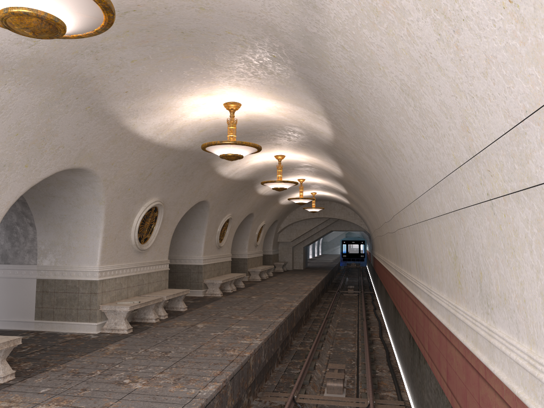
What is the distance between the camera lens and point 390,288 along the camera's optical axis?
1234 cm

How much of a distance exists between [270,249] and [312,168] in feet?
41.7

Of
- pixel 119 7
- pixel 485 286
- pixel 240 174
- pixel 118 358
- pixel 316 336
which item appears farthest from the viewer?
pixel 240 174

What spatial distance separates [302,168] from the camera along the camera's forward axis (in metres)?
14.7

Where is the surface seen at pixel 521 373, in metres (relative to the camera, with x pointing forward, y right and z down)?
(2.32, 1.23, 0.83)

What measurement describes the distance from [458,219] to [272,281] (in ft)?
55.9

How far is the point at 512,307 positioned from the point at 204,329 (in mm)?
7520

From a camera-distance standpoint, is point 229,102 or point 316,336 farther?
point 316,336

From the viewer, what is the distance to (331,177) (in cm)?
1489

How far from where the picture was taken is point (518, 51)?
1.59 metres

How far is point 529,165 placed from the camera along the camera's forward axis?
185 centimetres

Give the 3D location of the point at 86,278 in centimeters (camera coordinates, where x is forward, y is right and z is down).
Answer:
(883, -348, 139)

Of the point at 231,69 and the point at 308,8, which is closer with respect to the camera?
the point at 308,8

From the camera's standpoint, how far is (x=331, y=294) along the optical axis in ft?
80.5

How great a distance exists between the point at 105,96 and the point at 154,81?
0.68m

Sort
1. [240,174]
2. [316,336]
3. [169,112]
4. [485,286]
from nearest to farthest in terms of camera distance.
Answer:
[485,286] < [169,112] < [316,336] < [240,174]

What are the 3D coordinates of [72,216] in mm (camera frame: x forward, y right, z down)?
(8803, -3727, 233)

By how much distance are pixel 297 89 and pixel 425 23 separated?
4071 millimetres

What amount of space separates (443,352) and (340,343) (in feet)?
29.8

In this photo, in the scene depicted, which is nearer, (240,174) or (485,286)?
(485,286)

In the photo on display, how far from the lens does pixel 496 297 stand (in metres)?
2.69

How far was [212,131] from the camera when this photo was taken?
30.5 feet

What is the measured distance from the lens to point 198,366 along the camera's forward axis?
650 centimetres
